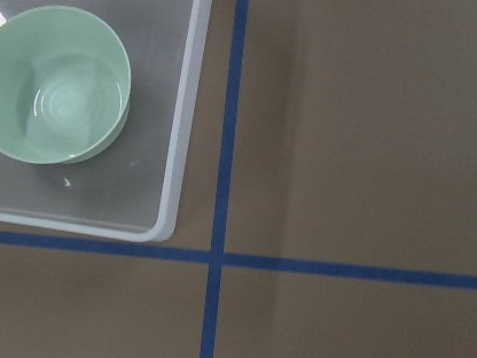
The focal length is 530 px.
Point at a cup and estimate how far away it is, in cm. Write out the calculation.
Pixel: (51, 75)
Edges: (49, 7), (49, 163)
Apparent span = 163 - 7 = 156 px
Physical span ≈ 11.6 cm
Distance = focal length × physical span / apparent span = 530 × 11.6 / 156 = 39.4 cm
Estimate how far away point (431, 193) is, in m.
0.396
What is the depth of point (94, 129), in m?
0.421
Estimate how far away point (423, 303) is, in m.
0.385
